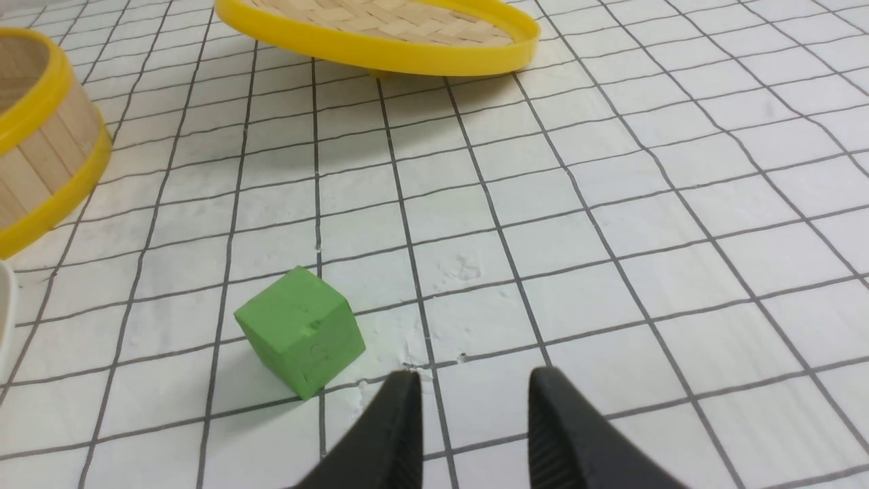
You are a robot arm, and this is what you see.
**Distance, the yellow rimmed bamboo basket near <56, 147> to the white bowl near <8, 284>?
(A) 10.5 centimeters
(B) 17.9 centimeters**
A

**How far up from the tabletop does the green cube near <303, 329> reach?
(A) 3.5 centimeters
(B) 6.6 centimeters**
A

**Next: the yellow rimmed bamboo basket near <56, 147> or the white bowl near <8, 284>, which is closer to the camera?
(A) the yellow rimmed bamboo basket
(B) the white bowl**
B

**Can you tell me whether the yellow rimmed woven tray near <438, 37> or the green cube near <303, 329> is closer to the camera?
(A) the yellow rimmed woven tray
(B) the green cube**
B

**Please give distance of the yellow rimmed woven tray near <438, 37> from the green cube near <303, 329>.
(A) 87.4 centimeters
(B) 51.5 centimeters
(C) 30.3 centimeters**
C

